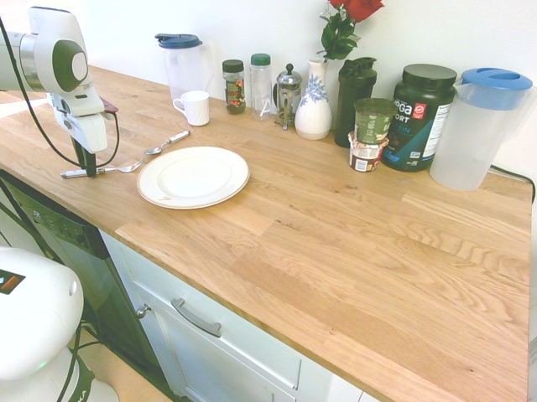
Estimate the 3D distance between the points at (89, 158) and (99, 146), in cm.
8.6
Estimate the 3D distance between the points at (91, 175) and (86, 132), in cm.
15.4
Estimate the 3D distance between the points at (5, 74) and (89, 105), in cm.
13.7
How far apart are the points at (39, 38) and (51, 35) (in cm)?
2.0
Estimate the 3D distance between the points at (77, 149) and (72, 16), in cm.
28.9
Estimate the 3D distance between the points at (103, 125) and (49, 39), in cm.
17.5
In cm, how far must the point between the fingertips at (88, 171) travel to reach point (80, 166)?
2.2
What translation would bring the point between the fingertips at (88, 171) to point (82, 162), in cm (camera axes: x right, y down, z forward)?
-1.3, -2.2, -0.2
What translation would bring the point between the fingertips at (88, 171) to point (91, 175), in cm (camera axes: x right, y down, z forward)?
1.8, 1.2, -1.8
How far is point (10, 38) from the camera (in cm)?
53.4
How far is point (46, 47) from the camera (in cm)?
54.1
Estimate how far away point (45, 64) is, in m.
0.54
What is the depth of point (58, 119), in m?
0.77
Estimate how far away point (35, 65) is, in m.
0.54
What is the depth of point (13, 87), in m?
0.56
